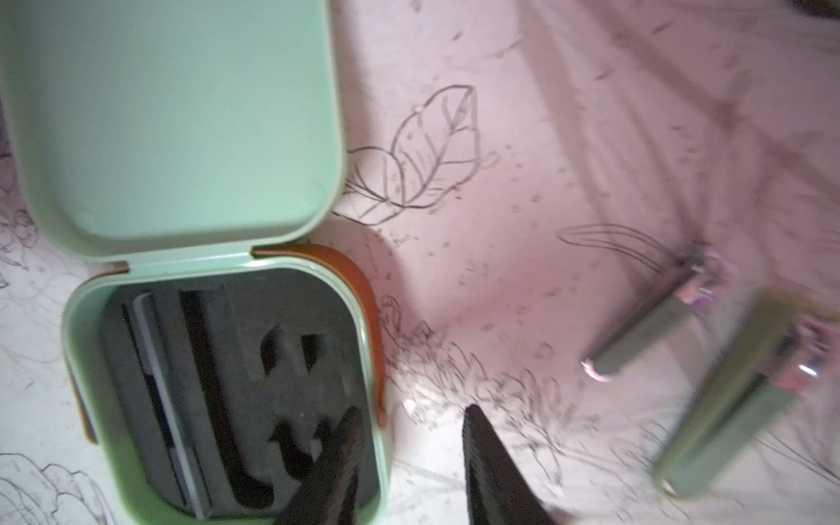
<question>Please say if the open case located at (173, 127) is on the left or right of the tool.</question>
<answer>Left, I think.</answer>
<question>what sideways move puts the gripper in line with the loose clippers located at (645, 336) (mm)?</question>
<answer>My estimate is 82 mm right.</answer>
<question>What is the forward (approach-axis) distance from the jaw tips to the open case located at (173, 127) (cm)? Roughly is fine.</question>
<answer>Estimated 5 cm.</answer>
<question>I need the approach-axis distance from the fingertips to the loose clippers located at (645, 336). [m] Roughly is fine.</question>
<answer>Something like 0.02 m.</answer>
